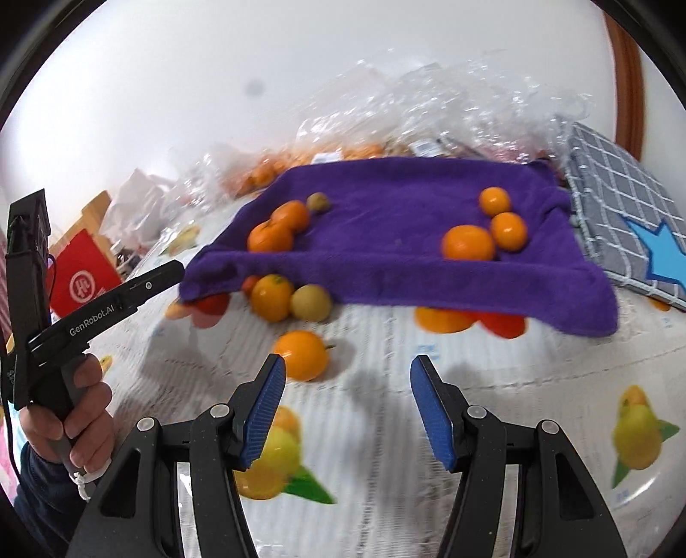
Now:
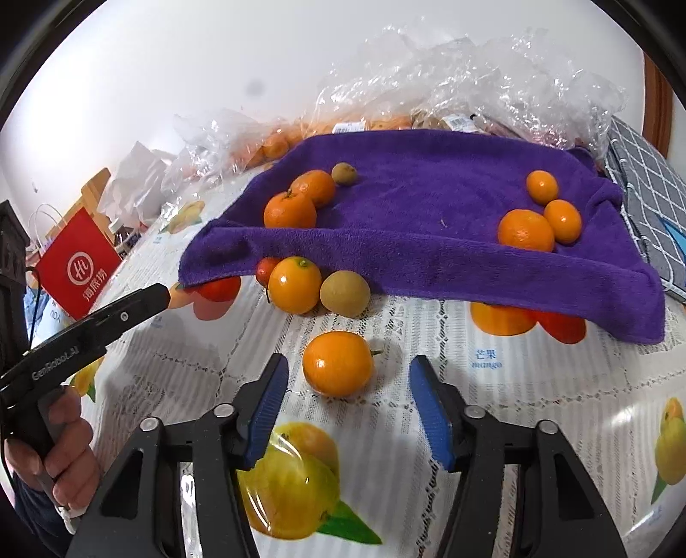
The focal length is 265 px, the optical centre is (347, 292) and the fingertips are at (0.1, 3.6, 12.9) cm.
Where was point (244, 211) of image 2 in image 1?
[232, 238]
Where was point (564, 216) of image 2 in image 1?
[508, 227]
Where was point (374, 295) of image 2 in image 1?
[335, 304]
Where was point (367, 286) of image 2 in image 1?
[329, 297]
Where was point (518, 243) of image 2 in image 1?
[455, 255]
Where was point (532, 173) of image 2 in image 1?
[485, 190]
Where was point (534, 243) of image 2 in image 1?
[471, 253]
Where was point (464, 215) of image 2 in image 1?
[419, 234]
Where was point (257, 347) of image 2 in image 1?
[242, 349]
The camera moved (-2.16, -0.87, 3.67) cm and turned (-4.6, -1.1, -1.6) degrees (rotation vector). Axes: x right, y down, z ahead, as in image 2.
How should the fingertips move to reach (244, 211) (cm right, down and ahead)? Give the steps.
Match in image 1: (232, 238)
Lens distortion: small
Corrected for the turn = (232, 238) rotated by (4.6, 1.1, 1.6) degrees = (238, 213)
Disparity in x = 238 - 244 = -6 px, too small to triangulate
Estimated depth ~ 21.3 cm
Right of the camera ~ -9.1 cm
Down from the camera ~ -7.1 cm
From the fingertips = (right, down, depth) - fingertips = (-9.1, -7.1, 21.3) - (0.1, 3.6, 12.9) = (-9.2, -10.7, 8.4) cm
Between the fingers? no
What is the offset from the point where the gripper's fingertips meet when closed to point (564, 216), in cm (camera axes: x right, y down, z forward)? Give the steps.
Match in image 1: (508, 227)
Lens distortion: too large to triangulate
Estimated depth ~ 13.7 cm
Right of the camera ~ 15.6 cm
Down from the camera ~ -5.4 cm
From the fingertips = (right, down, depth) - fingertips = (15.6, -5.4, 13.7) - (0.1, 3.6, 12.9) = (15.5, -9.0, 0.8) cm
Between the fingers? no
